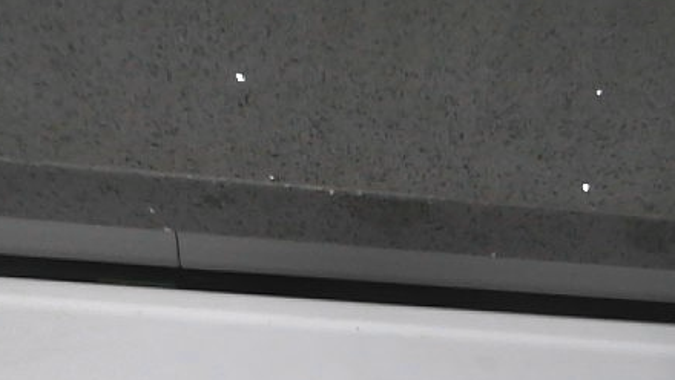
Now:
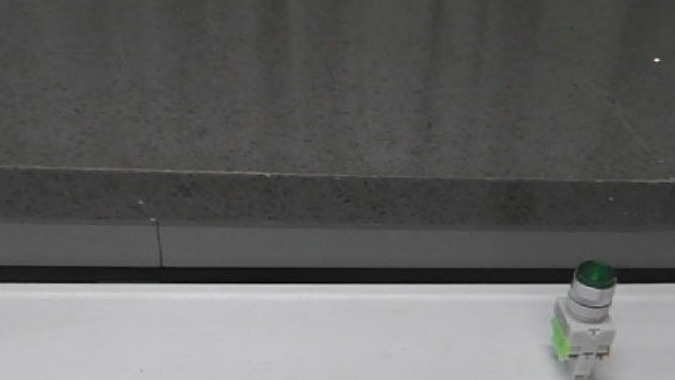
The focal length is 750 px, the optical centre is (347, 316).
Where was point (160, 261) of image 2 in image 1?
[179, 263]
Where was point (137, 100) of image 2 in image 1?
[156, 29]
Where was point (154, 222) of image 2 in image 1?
[170, 232]
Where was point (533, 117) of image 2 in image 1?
out of view
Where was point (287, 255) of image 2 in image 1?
[348, 271]
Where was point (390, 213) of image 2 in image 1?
[497, 246]
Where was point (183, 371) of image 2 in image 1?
out of view
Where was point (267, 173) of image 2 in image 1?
[331, 189]
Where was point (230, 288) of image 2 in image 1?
[270, 310]
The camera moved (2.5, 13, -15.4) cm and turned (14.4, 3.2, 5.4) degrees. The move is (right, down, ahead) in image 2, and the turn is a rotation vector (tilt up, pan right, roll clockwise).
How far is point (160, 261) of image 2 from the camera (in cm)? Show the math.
In image 1: (179, 263)
Lens distortion: small
With the camera's turn undone = (179, 263) rotated by (-14.4, -3.2, -5.4) degrees = (136, 472)
Parallax in y = 472 - 261 = 211 px
Pixels from centre = 472 - 316 = 156 px
Depth = (focal length * move down - pixels from centre * move ahead) / parallax = (750 * 13 - 156 * (-15.4)) / 211 = (9750 - (-2402.4)) / 211 = 12152.4 / 211 = 57.6 cm
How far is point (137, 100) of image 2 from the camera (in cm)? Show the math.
In image 1: (156, 29)
Lens distortion: small
With the camera's turn undone = (156, 29) rotated by (-14.4, -3.2, -5.4) degrees = (106, 247)
Parallax in y = 247 - 100 = 147 px
Pixels from centre = 247 - 316 = -69 px
Depth = (focal length * move down - pixels from centre * move ahead) / parallax = (750 * 13 - (-69) * (-15.4)) / 147 = (9750 - 1062.6) / 147 = 8687.4 / 147 = 59.1 cm
